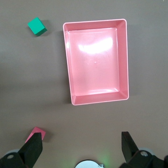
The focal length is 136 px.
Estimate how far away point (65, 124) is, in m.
0.676
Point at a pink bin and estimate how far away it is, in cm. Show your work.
Position in the image: (125, 60)
Opposite edges: (94, 21), (100, 102)
Size in pixels = √((100 − 94)² + (102 − 21)²) = 81 px
Real size ≈ 32.6 cm
Distance = focal length × real size ÷ size in pixels = 136 × 32.6 ÷ 81 = 54.7 cm
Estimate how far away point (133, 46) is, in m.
0.627
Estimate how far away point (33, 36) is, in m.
0.584
